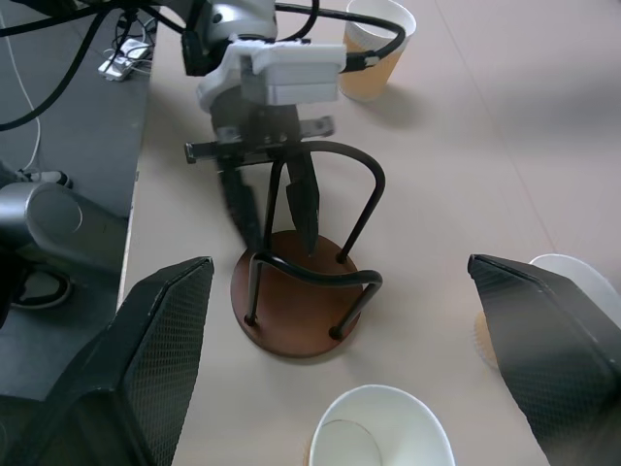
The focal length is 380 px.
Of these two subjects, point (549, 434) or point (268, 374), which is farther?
point (268, 374)

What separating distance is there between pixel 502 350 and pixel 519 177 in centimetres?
39.6

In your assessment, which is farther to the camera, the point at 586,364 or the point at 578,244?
the point at 578,244

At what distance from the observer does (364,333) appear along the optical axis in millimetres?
297

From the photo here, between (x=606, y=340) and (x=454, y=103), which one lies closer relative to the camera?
(x=606, y=340)

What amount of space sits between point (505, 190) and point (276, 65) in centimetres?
33.2

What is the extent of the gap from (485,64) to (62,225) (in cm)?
57.9

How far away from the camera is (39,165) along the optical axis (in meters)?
1.240

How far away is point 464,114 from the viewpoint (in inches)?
18.17

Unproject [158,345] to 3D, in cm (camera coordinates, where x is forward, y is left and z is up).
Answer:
(6.7, 2.6, -2.0)

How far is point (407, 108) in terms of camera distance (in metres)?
0.449

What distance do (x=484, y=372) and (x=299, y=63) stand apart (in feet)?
0.877

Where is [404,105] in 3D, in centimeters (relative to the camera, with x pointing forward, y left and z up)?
(45.2, -11.7, 15.1)

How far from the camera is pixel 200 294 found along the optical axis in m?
0.092

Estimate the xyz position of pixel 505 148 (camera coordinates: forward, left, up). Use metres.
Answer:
(0.441, -0.232, 0.098)

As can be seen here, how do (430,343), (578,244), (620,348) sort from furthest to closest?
(578,244) → (430,343) → (620,348)

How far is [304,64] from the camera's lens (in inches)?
6.58

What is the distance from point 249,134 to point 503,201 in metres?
0.295

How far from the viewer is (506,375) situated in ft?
0.274

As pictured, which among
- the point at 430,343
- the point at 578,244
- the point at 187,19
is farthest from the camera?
the point at 578,244

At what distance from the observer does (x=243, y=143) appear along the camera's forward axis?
22.4 centimetres

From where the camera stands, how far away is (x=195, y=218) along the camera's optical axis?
1.071 feet
